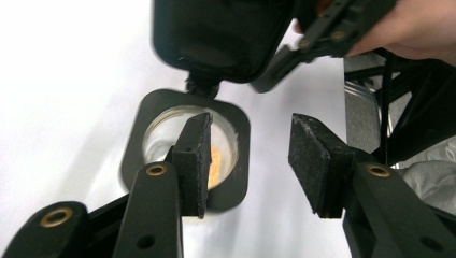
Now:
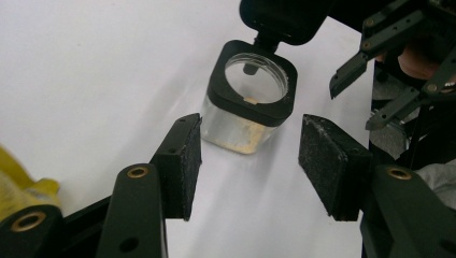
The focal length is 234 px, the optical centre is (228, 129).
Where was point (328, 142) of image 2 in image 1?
on the gripper
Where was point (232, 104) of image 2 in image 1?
hidden
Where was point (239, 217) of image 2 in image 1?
out of view
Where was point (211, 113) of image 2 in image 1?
hidden
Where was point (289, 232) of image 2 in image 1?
out of view
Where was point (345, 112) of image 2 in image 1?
hidden
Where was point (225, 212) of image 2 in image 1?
out of view
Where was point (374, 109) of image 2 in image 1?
[345, 82]
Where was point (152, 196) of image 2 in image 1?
on the gripper
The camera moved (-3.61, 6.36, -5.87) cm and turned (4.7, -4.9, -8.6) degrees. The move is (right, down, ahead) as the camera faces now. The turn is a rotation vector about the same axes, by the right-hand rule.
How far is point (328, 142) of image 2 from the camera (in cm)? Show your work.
Match in image 1: it moves with the camera, so can't triangulate
Depth ≈ 8.2 cm
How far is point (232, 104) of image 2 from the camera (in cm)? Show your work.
Match in image 1: hidden, so can't triangulate
Depth ≈ 18.4 cm
